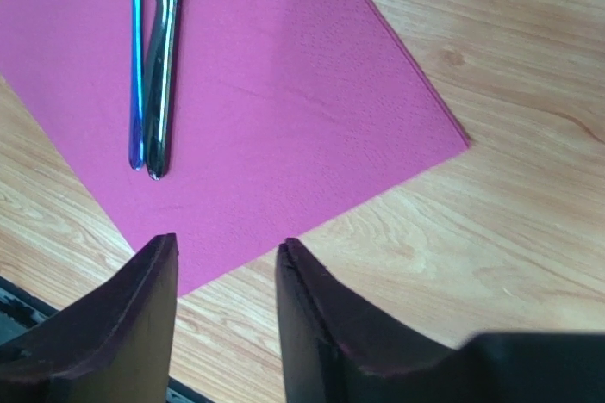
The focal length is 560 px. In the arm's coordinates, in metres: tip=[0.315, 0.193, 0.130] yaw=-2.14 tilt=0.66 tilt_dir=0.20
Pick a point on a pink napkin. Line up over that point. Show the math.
Pink napkin: at (314, 122)
Going straight down, the gripper lands at: (351, 124)
Gap right in the picture ~ -0.016 m
Gap up in the picture ~ -0.002 m
Picture right, in the arm's axes = (cos(yaw), sin(yaw)) = (cos(-2.14), sin(-2.14)) = (-0.539, -0.842)
Picture up, in the arm's axes = (-sin(yaw), cos(yaw)) = (0.842, -0.539)
Move = gap right * picture right + gap up * picture up = -0.016 * (-0.539, -0.842) + (-0.002) * (0.842, -0.539) = (0.007, 0.015) m
New position = tip + move = (0.315, 0.193) + (0.007, 0.015) = (0.322, 0.208) m
Distance to move = sqrt(0.007**2 + 0.015**2) = 0.017 m
Lined up already (within 0.02 m)? 0.017 < 0.02, so yes
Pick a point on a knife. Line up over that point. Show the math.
Knife: at (161, 40)
Going straight down, the gripper lands at: (351, 124)
Gap right in the picture ~ -0.093 m
Gap up in the picture ~ 0.029 m
Picture right, in the arm's axes = (cos(yaw), sin(yaw)) = (cos(-2.14), sin(-2.14)) = (-0.539, -0.842)
Picture up, in the arm's axes = (-sin(yaw), cos(yaw)) = (0.842, -0.539)
Move = gap right * picture right + gap up * picture up = -0.093 * (-0.539, -0.842) + 0.029 * (0.842, -0.539) = (0.075, 0.063) m
New position = tip + move = (0.315, 0.193) + (0.075, 0.063) = (0.390, 0.256) m
Distance to move = sqrt(0.075**2 + 0.063**2) = 0.098 m
Lined up already (within 0.02 m)? 0.098 >= 0.02, so no
